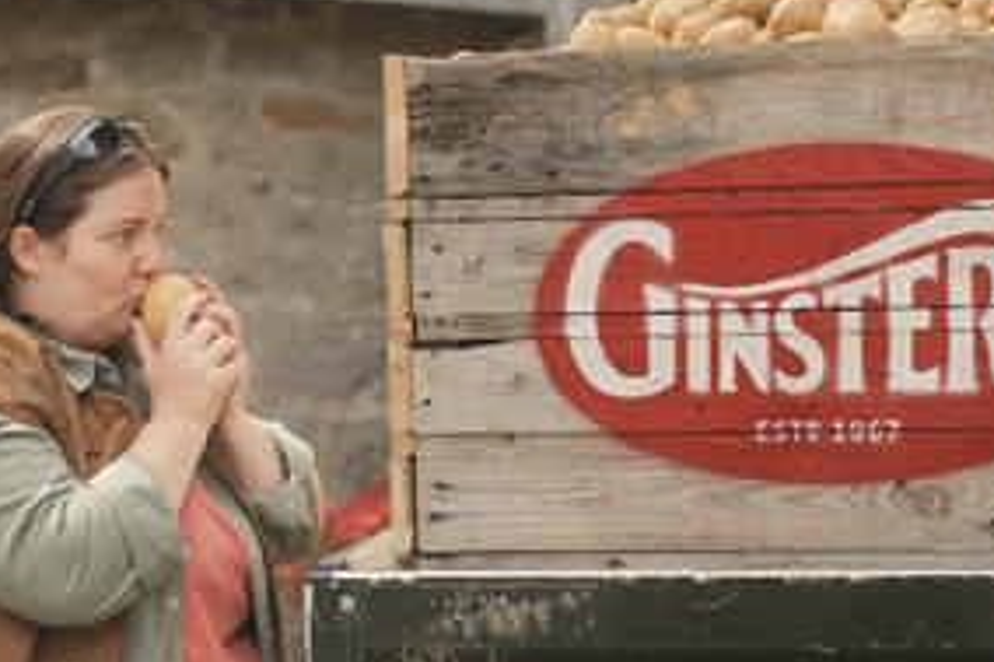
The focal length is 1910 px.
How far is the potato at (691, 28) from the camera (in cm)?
236.7
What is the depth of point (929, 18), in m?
2.180
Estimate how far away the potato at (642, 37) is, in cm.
230.9
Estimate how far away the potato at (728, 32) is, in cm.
228.7
